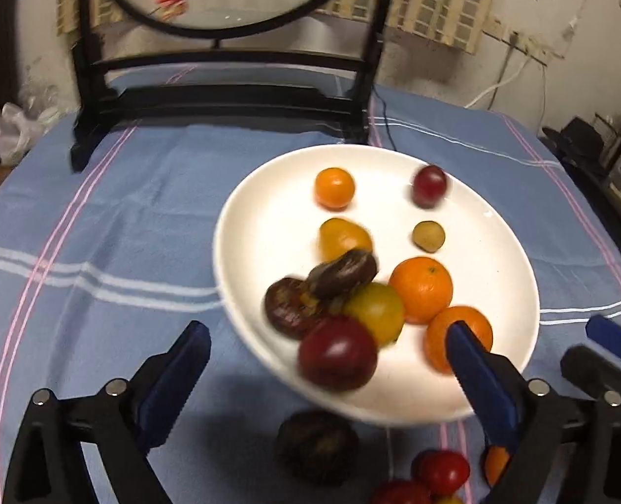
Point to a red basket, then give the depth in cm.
No red basket in view, so I can't say.
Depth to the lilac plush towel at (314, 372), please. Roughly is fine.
I can't answer that: there isn't a lilac plush towel in the photo.
Point to a dark round fruit, then give the depth in cm.
(317, 446), 13 cm
From the camera, how far is the surface at (467, 135)? Roughly is fine.
44 cm, roughly.
